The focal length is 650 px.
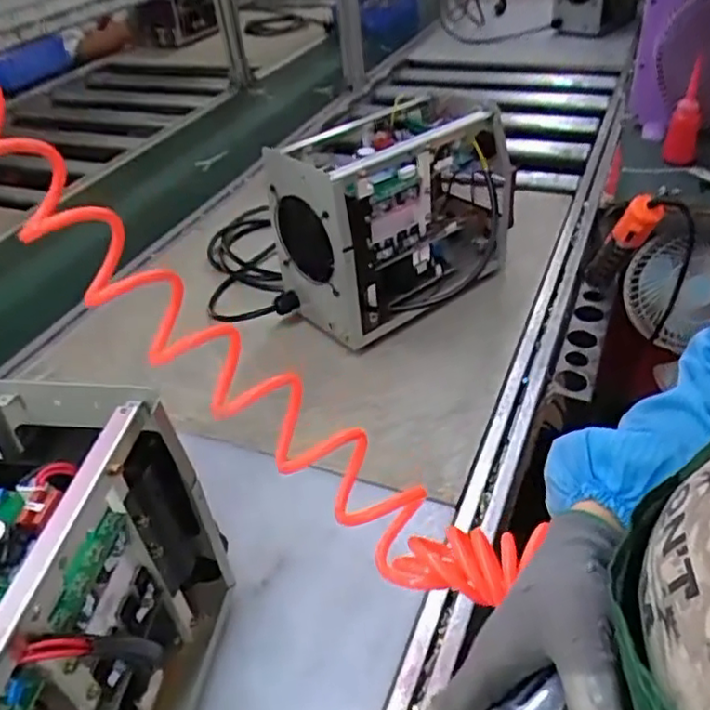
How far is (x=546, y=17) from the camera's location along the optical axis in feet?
5.525

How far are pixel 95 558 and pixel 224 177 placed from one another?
101.2cm

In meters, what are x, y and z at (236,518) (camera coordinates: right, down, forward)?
(-0.119, 0.165, 0.655)

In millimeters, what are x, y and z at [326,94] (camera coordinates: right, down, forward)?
(-66, -610, 1516)

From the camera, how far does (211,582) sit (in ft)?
1.848

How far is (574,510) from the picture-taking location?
1.189 ft

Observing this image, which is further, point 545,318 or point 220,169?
point 220,169

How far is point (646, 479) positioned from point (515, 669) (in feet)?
0.410

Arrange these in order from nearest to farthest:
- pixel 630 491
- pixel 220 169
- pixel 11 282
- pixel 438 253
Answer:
pixel 630 491 < pixel 438 253 < pixel 11 282 < pixel 220 169

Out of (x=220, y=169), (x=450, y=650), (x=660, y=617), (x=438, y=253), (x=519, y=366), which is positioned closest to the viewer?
(x=660, y=617)

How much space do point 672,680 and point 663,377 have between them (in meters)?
1.117

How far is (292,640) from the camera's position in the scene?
551 millimetres

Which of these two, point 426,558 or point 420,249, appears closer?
point 426,558

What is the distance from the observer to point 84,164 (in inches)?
55.34

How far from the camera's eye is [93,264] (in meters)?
1.093

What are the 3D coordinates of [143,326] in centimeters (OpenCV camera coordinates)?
(-29.5, -4.0, 91.0)

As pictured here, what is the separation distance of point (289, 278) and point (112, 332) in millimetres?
255

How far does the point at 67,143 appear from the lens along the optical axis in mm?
1568

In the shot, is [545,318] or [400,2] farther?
[400,2]

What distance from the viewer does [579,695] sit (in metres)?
0.286

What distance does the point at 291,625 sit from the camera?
0.561m

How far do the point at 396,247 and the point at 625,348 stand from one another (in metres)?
0.610

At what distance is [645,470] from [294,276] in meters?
0.622
